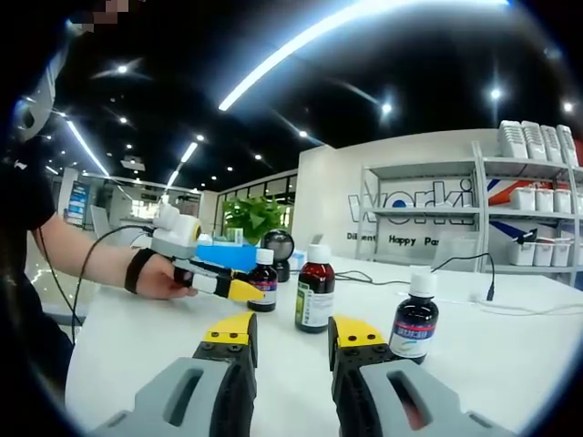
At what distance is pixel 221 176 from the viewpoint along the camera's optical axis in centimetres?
567.1

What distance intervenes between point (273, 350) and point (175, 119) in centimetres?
401.1

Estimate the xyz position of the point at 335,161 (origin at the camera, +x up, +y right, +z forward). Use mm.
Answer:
(1150, 662, 3324)

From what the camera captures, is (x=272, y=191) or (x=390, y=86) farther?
(x=272, y=191)

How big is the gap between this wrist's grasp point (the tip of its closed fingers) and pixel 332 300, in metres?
0.115

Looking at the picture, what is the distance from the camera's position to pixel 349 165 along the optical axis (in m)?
3.121

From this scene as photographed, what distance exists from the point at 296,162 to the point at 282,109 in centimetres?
184.2

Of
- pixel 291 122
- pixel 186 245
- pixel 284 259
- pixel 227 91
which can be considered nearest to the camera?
pixel 186 245

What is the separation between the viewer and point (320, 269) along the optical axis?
0.761 ft

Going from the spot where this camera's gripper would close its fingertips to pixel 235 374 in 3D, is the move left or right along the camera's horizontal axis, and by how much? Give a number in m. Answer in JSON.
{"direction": "left", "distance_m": 0.035}

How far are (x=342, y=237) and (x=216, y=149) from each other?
3.453 metres

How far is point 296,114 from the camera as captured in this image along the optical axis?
273.4 cm

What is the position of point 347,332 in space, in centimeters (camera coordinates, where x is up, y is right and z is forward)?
(-5.4, 2.4, 8.4)

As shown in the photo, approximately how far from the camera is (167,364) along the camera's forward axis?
0.111 meters

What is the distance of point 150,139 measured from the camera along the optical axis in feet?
10.586

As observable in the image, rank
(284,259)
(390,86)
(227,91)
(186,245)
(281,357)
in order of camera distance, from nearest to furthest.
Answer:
(281,357) → (186,245) → (284,259) → (390,86) → (227,91)

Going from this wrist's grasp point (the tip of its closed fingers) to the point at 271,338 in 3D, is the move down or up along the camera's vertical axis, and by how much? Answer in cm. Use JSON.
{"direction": "down", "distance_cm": 8.2}

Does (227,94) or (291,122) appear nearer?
(227,94)

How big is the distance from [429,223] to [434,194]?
1.323ft

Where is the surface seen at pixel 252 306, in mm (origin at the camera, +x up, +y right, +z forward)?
(-130, -74, 283)

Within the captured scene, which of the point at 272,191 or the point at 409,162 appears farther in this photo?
the point at 272,191

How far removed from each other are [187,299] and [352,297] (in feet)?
1.094

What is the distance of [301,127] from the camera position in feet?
10.169

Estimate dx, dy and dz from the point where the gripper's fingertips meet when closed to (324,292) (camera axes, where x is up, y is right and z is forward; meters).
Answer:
(-0.027, 0.020, 0.096)

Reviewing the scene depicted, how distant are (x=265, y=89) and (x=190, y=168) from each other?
415.2cm

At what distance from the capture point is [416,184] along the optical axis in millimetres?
2289

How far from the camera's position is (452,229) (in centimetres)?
188.1
